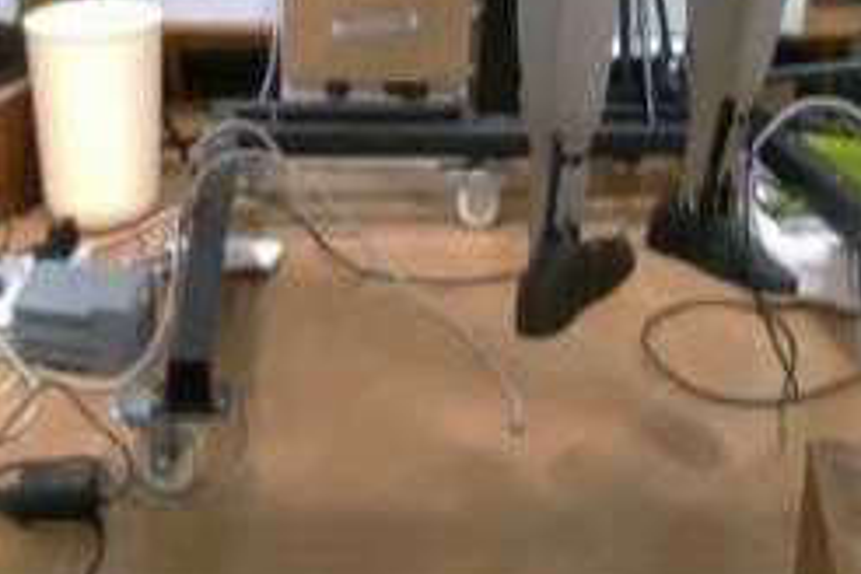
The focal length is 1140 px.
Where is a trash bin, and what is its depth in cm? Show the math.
Pixel: (92, 47)
Edge pixels: (36, 113), (159, 113)
Span in pixels = 159 - 36 = 123 px
Actual span ≈ 21.2 cm
Depth = focal length · actual span / span in pixels = 1140 · 21.2 / 123 = 196.5 cm
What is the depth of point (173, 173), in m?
2.184
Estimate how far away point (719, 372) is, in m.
1.579
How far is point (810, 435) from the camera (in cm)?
143.9
